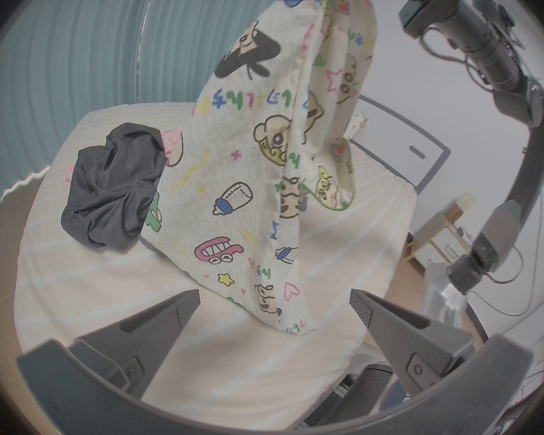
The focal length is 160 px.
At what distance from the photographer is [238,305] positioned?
21.8 cm

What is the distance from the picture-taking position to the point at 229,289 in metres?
0.204

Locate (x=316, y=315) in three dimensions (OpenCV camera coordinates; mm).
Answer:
(72, 162, 235)

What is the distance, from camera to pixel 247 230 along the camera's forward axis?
152mm

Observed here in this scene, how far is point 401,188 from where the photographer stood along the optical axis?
919 mm

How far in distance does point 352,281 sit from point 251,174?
12.08 inches

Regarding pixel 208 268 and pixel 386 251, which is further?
pixel 386 251

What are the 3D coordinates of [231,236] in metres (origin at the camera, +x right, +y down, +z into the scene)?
(-0.041, 0.019, 0.159)

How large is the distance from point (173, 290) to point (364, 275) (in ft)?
1.233

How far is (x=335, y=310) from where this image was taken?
0.819 ft

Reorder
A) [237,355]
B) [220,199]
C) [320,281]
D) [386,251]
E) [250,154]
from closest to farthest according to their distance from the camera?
[250,154] → [220,199] → [237,355] → [320,281] → [386,251]

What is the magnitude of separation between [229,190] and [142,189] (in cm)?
18.9

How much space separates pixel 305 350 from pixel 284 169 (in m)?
0.247

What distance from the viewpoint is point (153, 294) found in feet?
0.614

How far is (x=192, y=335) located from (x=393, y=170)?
1.617 metres

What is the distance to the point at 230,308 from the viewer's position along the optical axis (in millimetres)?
211

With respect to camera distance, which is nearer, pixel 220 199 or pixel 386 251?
pixel 220 199

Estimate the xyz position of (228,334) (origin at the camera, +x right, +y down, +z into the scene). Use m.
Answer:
(-0.059, 0.158, 0.185)

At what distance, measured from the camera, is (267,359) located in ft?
0.569

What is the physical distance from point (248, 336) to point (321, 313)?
0.126m

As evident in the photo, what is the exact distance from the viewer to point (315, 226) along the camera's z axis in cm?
38.8

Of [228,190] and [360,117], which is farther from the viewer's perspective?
[360,117]

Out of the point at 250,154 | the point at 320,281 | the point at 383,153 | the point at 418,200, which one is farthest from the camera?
the point at 383,153
